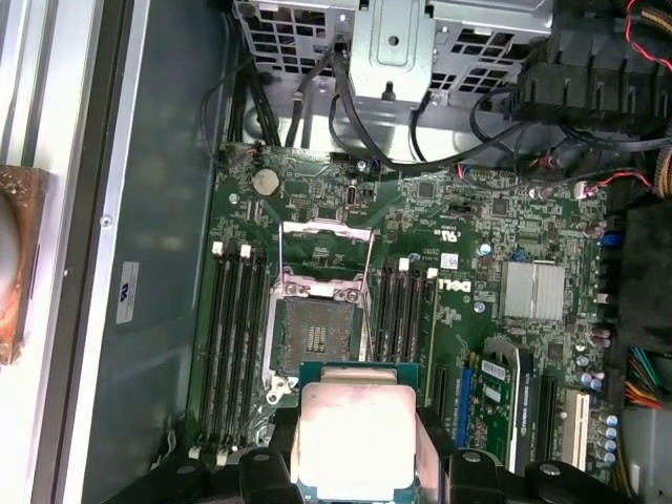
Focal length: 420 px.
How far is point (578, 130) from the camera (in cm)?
26.5
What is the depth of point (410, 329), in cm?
31.0
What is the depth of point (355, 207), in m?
0.32
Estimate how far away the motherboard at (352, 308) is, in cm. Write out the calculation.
Real size ≈ 30.8 cm
Endpoints: (198, 301), (602, 320)
Apparent size = sqrt((602 - 198)^2 + (320 - 301)^2) = 404 px
Distance = focal length * real size / apparent size = 420 * 30.8 / 404 = 32.0 cm
